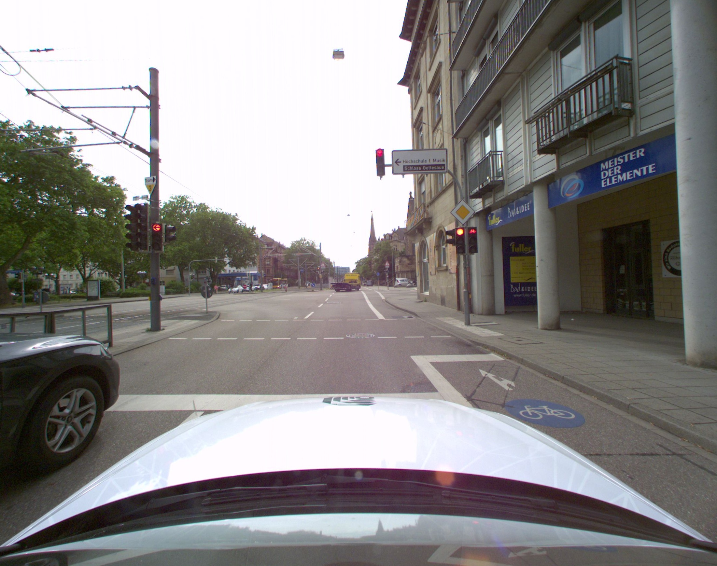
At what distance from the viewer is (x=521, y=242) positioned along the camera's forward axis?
12553mm

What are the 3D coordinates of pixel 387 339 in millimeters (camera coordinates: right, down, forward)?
(689, 1397, 7912)

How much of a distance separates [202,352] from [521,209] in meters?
9.54

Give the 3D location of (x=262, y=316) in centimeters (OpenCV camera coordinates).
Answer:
(-416, 143, 1336)

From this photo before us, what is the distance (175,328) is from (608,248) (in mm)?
14889

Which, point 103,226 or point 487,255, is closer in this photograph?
point 487,255

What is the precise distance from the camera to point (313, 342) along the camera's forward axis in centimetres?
760

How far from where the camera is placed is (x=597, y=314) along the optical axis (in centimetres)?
1126

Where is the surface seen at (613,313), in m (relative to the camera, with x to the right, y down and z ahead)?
(8.74, 1.04, 11.36)

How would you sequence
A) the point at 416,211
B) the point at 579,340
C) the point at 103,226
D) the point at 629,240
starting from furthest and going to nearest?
the point at 103,226
the point at 416,211
the point at 629,240
the point at 579,340

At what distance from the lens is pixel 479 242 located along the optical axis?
12486 millimetres

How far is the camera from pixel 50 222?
2640 cm

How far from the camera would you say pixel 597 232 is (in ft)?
38.2

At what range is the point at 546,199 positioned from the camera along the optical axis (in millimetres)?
8610

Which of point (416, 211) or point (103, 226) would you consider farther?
point (103, 226)

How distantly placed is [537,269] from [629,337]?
8.15 ft

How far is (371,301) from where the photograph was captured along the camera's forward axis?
23.6 m

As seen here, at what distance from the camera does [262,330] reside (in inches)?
372

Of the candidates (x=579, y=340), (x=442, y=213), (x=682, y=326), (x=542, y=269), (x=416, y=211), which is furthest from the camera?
(x=416, y=211)

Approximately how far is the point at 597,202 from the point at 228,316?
14.9 metres

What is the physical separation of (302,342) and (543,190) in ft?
24.4

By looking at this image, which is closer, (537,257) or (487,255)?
(537,257)

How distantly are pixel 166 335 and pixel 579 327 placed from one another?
36.4 ft
